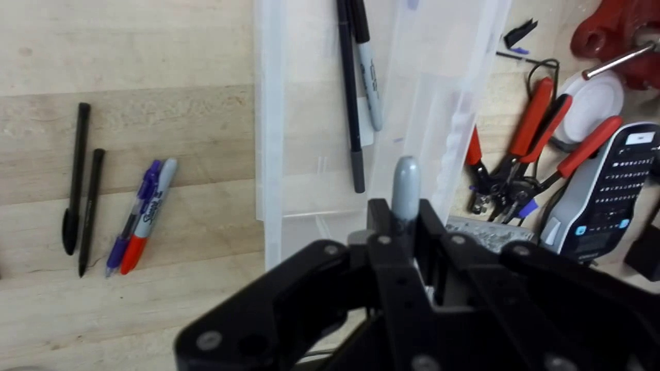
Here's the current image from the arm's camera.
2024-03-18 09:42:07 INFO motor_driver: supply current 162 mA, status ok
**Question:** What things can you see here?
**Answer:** Pens, markers, a clear plastic bin, red-handled tools, a label-maker-like device with a keypad, and a black gripper.

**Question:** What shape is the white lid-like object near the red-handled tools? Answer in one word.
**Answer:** Round

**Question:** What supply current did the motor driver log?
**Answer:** 162 mA

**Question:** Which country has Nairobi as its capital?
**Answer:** Kenya

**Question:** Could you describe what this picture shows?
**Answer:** A black gripper holds a grey-tipped object over a clear plastic bin with pens in it, on a light wooden surface with more pens on the left and tools on the right.

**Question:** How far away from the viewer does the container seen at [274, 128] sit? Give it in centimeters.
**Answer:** 23

